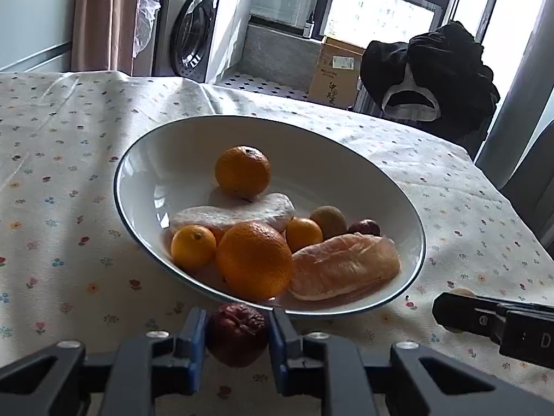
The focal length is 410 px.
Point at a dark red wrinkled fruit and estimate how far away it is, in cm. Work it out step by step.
Pixel: (236, 338)
Edges: (209, 319), (263, 350)
Size in pixels = sqrt((263 - 209)^2 + (350 - 319)^2) = 62 px
Real size ≈ 2.1 cm
Depth = focal length * real size / size in pixels = 410 * 2.1 / 62 = 13.9 cm
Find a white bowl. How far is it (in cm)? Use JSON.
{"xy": [166, 170], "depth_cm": 28.3}
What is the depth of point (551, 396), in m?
0.201
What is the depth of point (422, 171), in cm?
41.1
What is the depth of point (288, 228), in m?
0.256
